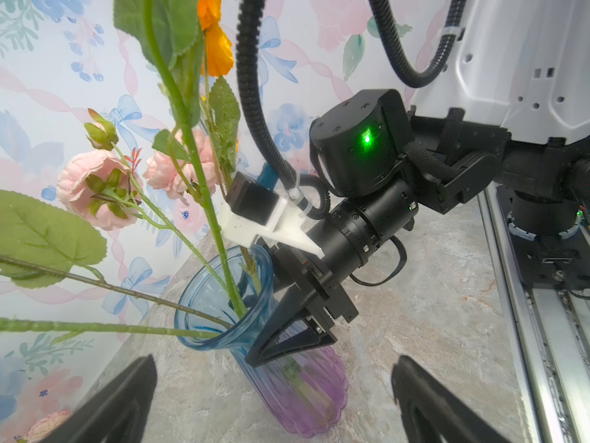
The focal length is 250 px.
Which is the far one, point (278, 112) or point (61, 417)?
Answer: Point (278, 112).
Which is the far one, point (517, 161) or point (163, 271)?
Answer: Point (163, 271).
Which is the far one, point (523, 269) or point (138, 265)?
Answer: Point (138, 265).
